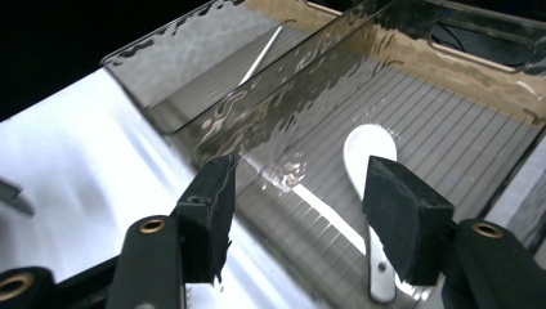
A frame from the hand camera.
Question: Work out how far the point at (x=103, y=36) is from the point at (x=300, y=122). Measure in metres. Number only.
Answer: 0.401

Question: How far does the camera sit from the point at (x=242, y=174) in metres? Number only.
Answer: 0.250

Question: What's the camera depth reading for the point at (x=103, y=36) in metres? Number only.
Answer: 0.463

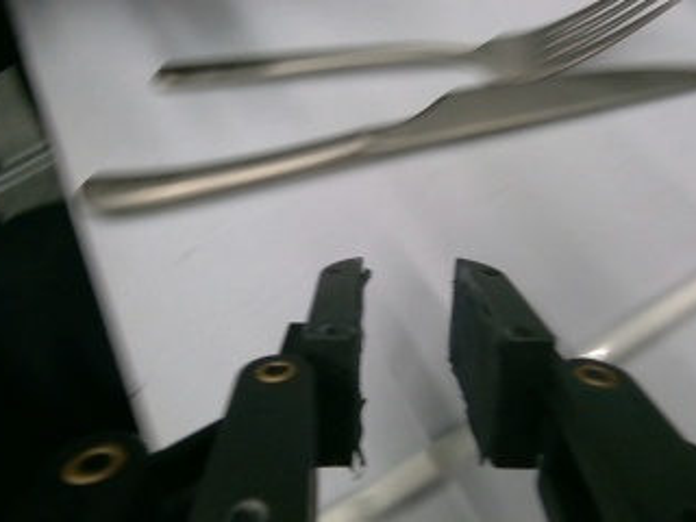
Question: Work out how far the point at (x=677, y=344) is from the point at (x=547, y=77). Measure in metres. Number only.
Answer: 0.097

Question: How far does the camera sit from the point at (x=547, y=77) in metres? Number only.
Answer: 0.162

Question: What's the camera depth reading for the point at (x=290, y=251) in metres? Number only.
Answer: 0.155

